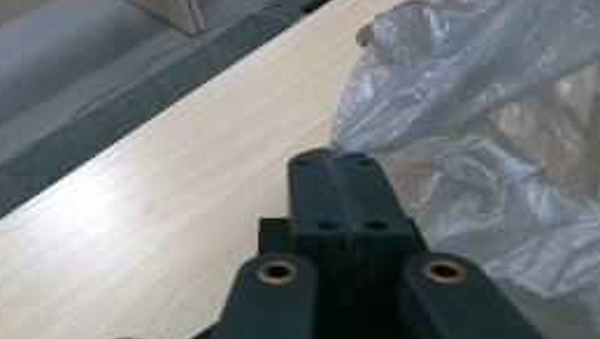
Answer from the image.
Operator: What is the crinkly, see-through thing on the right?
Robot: A clear plastic bag
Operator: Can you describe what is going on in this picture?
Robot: A dark gripper with its jaws closed is pinching the end of a crinkled, clear plastic bag over a light wooden table. Beyond the table's edge there is a grey floor with a thin cable running across it.
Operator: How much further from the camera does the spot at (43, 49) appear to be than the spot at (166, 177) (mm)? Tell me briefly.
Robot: It's 1502 mm farther away.
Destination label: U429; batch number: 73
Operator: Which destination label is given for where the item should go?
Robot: The destination label is U429.
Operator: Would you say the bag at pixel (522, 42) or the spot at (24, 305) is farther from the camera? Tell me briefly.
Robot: The spot at (24, 305), by depth.
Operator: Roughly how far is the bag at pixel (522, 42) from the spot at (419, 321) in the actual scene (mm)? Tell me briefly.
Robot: I'd say 112 mm.
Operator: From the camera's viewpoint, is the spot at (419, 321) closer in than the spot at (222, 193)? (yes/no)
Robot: yes
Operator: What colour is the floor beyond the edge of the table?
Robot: The floor is grey, with a darker grey strip beside the table.
